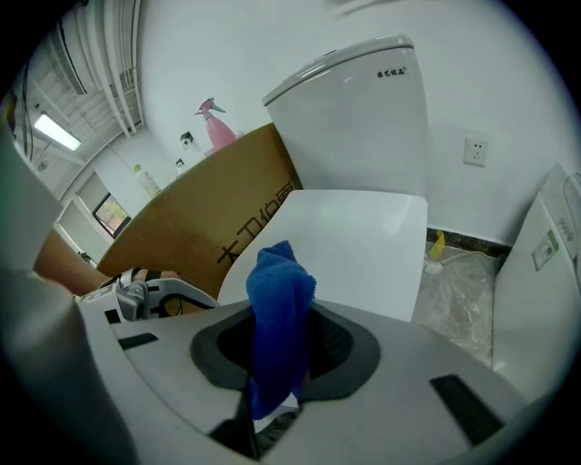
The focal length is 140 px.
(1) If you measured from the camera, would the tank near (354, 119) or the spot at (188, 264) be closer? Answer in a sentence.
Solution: Looking at the tank near (354, 119) and the spot at (188, 264), what sits nearer the lens is the tank near (354, 119).
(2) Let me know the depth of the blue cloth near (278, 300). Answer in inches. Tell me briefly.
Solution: The depth of the blue cloth near (278, 300) is 2.9 inches.
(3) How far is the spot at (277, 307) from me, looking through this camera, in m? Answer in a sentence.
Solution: The spot at (277, 307) lies at roughly 0.074 metres from the camera.
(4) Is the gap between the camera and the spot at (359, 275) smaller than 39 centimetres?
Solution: Yes
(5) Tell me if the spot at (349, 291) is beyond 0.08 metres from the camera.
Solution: Yes
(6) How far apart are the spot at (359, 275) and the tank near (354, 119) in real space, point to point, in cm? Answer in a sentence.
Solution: The actual distance between the spot at (359, 275) and the tank near (354, 119) is close to 28.8 centimetres.
